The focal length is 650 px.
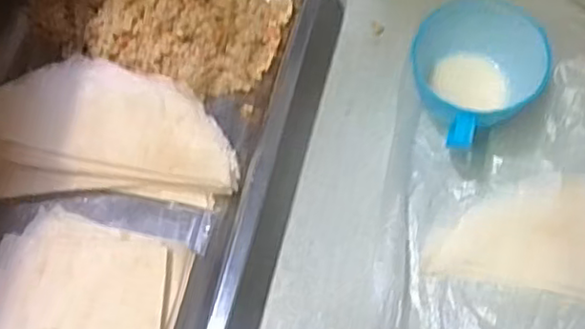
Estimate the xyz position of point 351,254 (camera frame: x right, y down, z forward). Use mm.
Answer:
(40, 61, 442)

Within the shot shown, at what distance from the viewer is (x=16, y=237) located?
1.383ft

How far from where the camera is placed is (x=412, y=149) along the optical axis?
1.537 feet

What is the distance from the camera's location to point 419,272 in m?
0.432

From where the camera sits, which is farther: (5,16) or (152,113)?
(5,16)

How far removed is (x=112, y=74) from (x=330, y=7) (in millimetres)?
176

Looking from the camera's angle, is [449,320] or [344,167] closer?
[449,320]

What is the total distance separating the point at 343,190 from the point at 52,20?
255 millimetres

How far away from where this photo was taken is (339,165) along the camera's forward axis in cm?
46.7

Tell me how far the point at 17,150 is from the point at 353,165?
0.770 ft

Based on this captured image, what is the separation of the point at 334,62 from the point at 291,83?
0.213ft

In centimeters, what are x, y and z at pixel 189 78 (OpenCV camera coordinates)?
(-7.3, -6.1, 46.5)

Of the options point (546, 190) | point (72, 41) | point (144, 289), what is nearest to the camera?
point (144, 289)

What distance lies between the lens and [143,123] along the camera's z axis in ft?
1.481

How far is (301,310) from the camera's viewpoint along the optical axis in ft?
1.405

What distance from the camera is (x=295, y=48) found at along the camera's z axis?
0.454 metres

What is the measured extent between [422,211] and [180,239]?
0.166 m

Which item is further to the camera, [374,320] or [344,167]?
[344,167]

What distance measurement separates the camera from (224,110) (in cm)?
48.6

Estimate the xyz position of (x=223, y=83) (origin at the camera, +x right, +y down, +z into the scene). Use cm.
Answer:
(-5.0, -5.9, 48.0)

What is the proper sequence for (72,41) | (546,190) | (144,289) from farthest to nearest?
1. (72,41)
2. (546,190)
3. (144,289)

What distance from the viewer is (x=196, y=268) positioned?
435mm

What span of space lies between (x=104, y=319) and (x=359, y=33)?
279 mm
